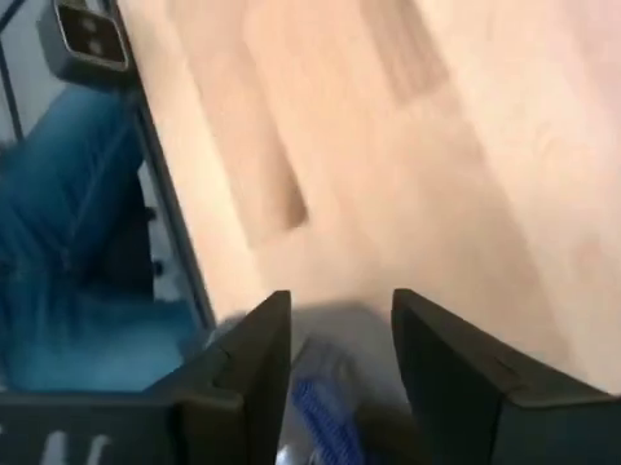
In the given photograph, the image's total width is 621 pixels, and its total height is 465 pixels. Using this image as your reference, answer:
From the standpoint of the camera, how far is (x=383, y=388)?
0.713 feet

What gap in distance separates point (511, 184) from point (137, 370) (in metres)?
0.55

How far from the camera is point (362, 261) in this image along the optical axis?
220 millimetres

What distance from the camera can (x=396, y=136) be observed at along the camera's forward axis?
207mm

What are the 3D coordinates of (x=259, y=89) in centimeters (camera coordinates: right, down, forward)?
(-3.0, -8.5, 24.7)

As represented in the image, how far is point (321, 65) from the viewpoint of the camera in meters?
0.23

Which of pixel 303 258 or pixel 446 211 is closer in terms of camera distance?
pixel 446 211

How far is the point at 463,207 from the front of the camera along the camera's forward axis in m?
0.19

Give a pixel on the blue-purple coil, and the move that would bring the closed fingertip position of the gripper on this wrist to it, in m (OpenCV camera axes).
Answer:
(324, 412), offset (-0.001, 0.062, 0.078)

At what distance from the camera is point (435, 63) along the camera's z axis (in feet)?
0.64

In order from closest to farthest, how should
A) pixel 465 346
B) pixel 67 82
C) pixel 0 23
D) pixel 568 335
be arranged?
pixel 465 346 < pixel 568 335 < pixel 67 82 < pixel 0 23

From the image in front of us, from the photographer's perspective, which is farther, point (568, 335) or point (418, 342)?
point (568, 335)

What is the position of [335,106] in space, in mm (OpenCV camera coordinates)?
(13, -67, 223)

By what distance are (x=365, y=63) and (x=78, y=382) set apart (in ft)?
2.07

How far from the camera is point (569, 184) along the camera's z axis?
17.2 centimetres

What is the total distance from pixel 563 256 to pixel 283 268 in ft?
0.46

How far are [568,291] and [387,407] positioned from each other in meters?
0.10

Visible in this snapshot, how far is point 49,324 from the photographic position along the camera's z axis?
2.108ft
